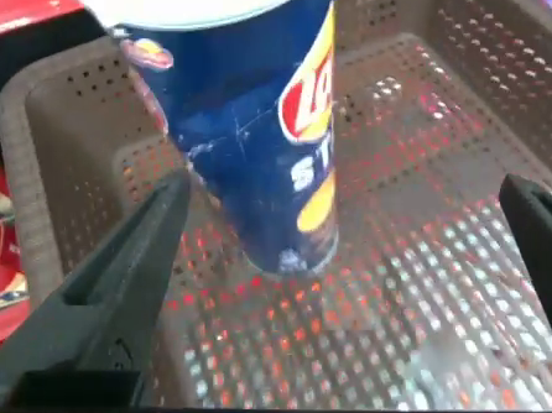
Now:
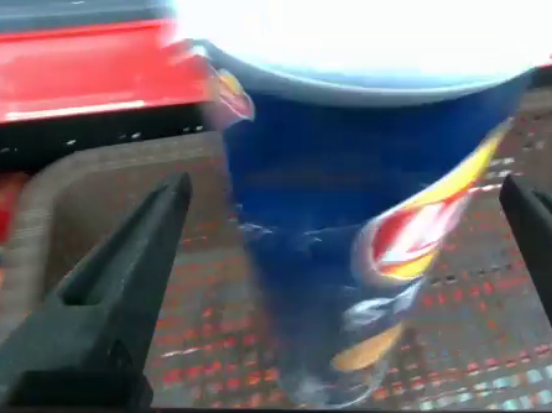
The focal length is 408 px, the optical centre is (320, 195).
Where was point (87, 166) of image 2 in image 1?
[41, 72]
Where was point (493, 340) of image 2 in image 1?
[394, 142]
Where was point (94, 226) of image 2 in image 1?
[63, 124]
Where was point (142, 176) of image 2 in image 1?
[90, 72]
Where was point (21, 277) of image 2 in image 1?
[22, 153]
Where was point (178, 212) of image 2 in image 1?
on the gripper
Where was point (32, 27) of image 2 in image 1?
out of view
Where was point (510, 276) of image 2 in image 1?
[402, 96]
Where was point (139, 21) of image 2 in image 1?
out of view
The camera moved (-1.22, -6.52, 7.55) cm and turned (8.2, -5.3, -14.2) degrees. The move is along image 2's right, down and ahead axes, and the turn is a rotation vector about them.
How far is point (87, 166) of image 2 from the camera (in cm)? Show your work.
Same point in image 1: (41, 72)
Lens distortion: small
With the camera's turn undone = (41, 72) rotated by (-8.2, 5.3, 14.2) degrees = (130, 84)
Parallax in y = 84 − 166 = -82 px
Pixels from centre = 84 − 195 = -111 px
Depth = (focal length × move down − pixels from centre × move ahead) ÷ parallax = (408 × (-6.52) − (-111) × 7.55) ÷ (-82) = (-2660.16 − (-838.05)) ÷ (-82) = -1822.11 ÷ (-82) = 22.2 cm
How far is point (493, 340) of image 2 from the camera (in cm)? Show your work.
Same point in image 1: (394, 142)
Lens distortion: small
With the camera's turn undone = (394, 142) rotated by (-8.2, 5.3, 14.2) degrees = (437, 224)
Parallax in y = 224 − 340 = -116 px
Pixels from centre = 224 − 195 = 29 px
Depth = (focal length × move down − pixels from centre × move ahead) ÷ parallax = (408 × (-6.52) − 29 × 7.55) ÷ (-116) = (-2660.16 − 218.95) ÷ (-116) = -2879.11 ÷ (-116) = 24.8 cm
